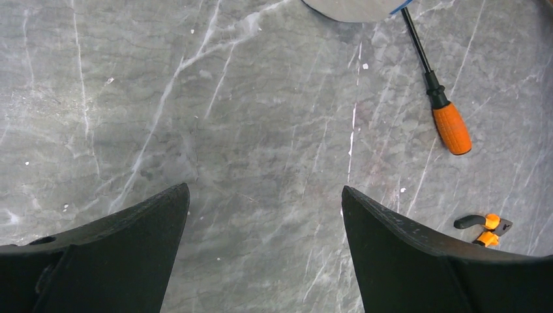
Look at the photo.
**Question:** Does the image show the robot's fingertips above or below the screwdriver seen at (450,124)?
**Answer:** below

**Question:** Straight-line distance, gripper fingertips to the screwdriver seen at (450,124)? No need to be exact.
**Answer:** 27 centimeters

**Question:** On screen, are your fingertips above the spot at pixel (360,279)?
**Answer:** yes

